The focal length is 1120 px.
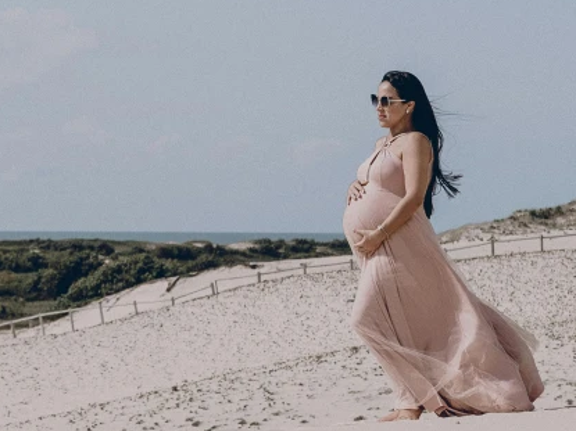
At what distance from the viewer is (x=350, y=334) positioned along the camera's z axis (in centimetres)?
2595

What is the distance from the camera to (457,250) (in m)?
39.5

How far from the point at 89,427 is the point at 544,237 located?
26670 mm

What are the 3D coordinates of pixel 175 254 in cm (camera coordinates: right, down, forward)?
(-698, 242, 6924)

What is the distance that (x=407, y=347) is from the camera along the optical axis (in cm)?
812

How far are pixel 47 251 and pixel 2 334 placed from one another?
1613 inches

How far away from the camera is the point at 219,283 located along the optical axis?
43688 mm

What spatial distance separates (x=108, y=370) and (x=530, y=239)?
19.4 metres

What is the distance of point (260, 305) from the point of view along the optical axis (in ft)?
99.6

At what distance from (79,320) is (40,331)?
2.50 meters

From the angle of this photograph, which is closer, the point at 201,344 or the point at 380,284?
the point at 380,284

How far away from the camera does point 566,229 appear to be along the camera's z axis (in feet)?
164

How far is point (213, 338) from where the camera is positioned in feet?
88.2

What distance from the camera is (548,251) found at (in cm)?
3392

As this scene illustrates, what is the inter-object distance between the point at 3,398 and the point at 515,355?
45.7 feet

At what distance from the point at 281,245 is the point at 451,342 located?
6673cm

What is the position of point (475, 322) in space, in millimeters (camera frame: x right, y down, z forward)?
(1330, 761, 8066)

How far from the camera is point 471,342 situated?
7.98 m

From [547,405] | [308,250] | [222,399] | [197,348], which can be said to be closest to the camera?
[547,405]

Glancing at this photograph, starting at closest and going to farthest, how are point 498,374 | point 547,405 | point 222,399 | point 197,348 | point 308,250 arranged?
point 498,374, point 547,405, point 222,399, point 197,348, point 308,250

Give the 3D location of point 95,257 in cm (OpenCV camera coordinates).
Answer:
(-1074, 232, 6179)

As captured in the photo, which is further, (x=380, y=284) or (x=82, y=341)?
(x=82, y=341)
